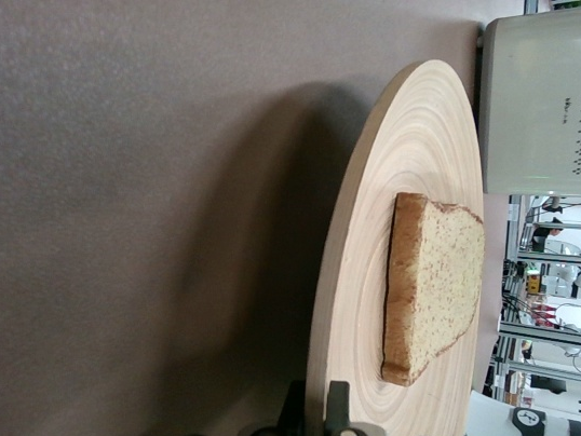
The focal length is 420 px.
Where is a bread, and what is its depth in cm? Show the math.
Pixel: (438, 237)
Opposite edges: (425, 368), (441, 203)
Span in the image = √((441 - 425)² + (368 - 203)²) = 166 px
Physical span ≈ 10.5 cm
Distance = focal length · physical span / span in the image = 420 · 10.5 / 166 = 26.6 cm
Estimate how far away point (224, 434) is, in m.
0.171
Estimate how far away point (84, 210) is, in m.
0.111
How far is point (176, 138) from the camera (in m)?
0.136
